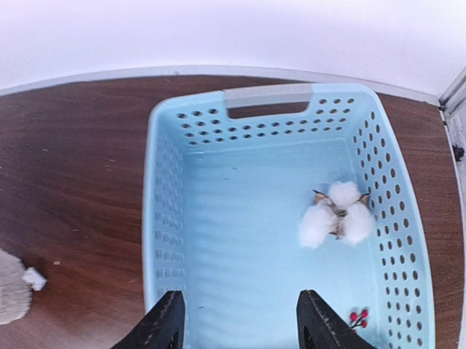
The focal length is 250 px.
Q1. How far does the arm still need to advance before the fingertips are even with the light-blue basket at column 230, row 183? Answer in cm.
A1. Estimated 17cm.

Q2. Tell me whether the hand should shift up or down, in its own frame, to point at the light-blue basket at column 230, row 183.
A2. It's down in the gripper's frame.

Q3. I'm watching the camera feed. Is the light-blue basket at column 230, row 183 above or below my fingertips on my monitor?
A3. The light-blue basket at column 230, row 183 appears above the fingertips in the photo.

